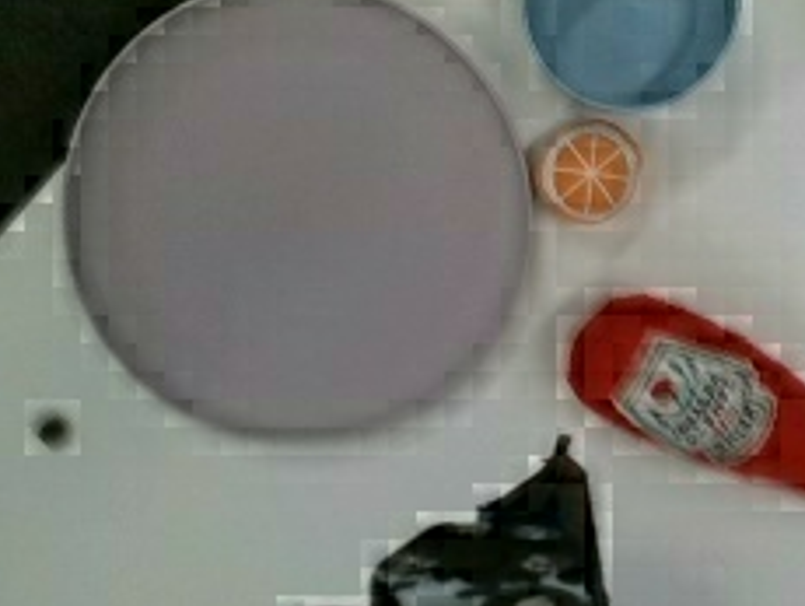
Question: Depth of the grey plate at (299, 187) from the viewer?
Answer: 55.2 cm

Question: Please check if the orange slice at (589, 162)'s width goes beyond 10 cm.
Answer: no

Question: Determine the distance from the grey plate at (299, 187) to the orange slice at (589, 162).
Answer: 15.0 cm

